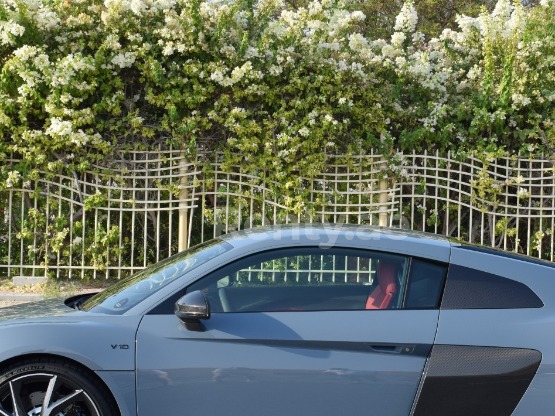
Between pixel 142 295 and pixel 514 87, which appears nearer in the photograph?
pixel 142 295

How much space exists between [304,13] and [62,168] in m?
4.09

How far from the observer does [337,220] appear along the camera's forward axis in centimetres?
1289

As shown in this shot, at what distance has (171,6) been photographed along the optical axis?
12204 millimetres

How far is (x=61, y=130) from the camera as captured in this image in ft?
38.3

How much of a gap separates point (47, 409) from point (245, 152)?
27.8 ft

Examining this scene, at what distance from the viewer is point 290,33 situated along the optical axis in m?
12.5

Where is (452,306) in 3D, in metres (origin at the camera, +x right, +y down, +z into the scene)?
(0.85, 0.48, 4.29)

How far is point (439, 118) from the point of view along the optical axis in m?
12.7

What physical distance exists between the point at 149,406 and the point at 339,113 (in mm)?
8988

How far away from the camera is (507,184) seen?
12572mm

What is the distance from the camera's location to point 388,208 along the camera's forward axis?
12503 millimetres

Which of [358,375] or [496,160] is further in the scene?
[496,160]

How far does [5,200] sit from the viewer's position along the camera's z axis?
41.7ft

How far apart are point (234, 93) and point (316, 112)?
1.17 metres

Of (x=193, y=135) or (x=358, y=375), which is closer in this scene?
(x=358, y=375)

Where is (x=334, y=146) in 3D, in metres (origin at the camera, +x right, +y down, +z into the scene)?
(0.80, -0.87, 12.40)

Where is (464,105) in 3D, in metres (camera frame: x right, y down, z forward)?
(2.69, -1.47, 12.66)

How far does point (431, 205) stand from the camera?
1292cm

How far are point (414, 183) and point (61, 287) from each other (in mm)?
5060

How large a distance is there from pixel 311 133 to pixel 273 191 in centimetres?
95
